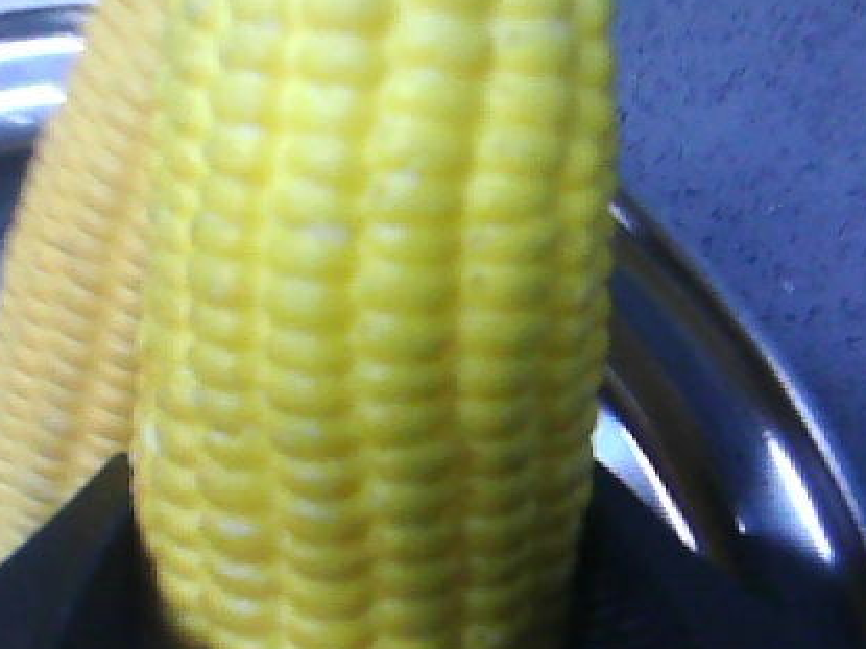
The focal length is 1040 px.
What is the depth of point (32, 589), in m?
0.082
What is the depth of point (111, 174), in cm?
11.2
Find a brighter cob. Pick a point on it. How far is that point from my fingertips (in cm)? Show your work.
Where the fingertips would meet: at (365, 532), depth ≈ 12.0 cm
Brighter cob: at (372, 328), depth ≈ 8.2 cm
Ahead = object depth - fingertip depth = 8.2 - 12.0 = -3.8 cm
Right of the fingertips ≈ 0.1 cm
Down from the fingertips ≈ -2.6 cm
Total distance = √(ahead² + right² + down²) = √((-3.8)² + 0.1² + (-2.6)²) = 4.6 cm
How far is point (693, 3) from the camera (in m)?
0.316
